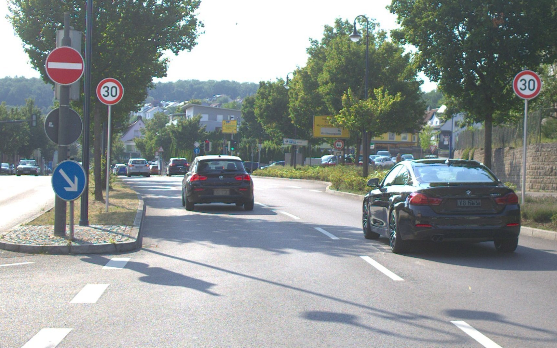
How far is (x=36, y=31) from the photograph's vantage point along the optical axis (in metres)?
28.0

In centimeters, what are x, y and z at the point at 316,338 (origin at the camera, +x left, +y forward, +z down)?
(-30, 896, 132)

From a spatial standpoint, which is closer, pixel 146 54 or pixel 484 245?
pixel 484 245

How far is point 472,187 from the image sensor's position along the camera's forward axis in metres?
15.3

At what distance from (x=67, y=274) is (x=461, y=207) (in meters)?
5.40

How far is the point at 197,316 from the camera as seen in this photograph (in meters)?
10.2

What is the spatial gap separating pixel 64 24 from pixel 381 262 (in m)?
16.3

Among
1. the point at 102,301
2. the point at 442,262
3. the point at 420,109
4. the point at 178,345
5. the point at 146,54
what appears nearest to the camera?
the point at 178,345

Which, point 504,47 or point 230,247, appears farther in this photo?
point 504,47

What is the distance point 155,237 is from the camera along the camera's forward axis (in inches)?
748

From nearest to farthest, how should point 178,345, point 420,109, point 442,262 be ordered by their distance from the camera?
point 178,345
point 442,262
point 420,109

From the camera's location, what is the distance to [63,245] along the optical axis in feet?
52.9

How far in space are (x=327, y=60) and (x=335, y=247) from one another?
147 ft

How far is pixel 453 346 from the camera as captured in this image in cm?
871

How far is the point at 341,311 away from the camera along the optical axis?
10.7m

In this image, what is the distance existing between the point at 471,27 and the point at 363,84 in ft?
75.0

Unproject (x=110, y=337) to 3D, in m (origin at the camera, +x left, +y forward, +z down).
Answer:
(1.37, 9.05, 1.32)

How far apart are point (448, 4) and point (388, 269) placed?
40.0 feet

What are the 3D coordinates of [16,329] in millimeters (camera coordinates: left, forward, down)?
(2217, 9448, 1311)

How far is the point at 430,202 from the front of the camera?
15515 mm

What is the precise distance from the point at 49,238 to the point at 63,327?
7.49m

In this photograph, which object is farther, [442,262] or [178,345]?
[442,262]

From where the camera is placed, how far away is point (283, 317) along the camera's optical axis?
10190mm
